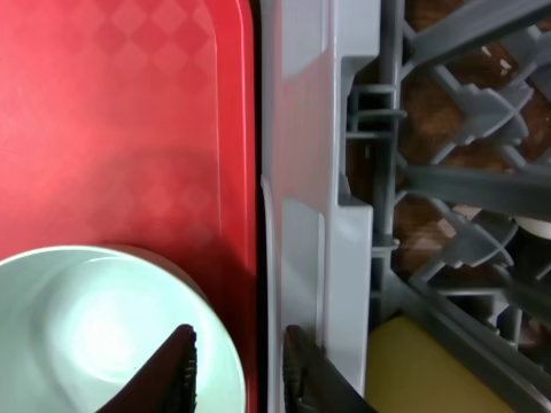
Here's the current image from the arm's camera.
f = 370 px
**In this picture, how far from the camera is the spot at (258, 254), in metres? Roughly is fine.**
Close to 0.17 m.

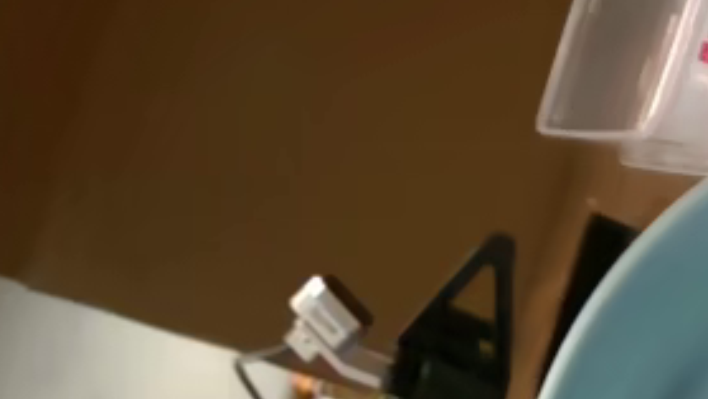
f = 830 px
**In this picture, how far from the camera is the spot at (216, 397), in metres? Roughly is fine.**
Close to 2.39 m.

